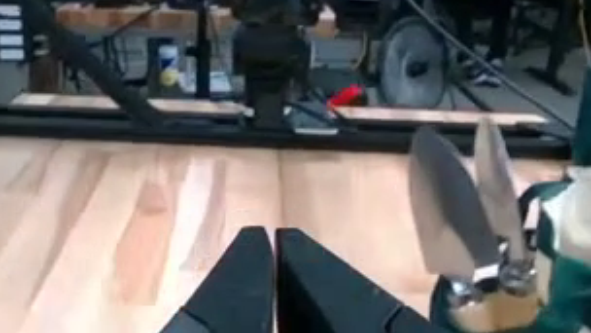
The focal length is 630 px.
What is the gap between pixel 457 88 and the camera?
13.507ft

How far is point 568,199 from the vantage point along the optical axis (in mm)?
318

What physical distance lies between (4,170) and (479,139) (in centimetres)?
53.3

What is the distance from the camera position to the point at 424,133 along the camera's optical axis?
0.990 ft

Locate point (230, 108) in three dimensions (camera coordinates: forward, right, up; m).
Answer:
(0.858, -0.090, 0.079)

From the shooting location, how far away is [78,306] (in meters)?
0.432

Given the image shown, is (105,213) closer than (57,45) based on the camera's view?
Yes

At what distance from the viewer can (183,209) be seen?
0.588 meters

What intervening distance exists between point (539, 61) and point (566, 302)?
485.9 cm

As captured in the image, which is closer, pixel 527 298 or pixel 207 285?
pixel 207 285

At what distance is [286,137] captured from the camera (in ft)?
2.468

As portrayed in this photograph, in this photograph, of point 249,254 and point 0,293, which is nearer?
point 249,254

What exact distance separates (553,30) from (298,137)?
4362 millimetres

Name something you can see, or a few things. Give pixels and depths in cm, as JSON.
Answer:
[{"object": "shears", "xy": [469, 221], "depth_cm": 28.9}]

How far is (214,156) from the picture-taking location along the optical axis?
28.25 inches

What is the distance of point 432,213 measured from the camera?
30.6 centimetres

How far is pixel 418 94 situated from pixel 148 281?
321.3 cm

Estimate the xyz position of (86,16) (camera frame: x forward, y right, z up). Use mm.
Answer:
(1656, -567, 406)
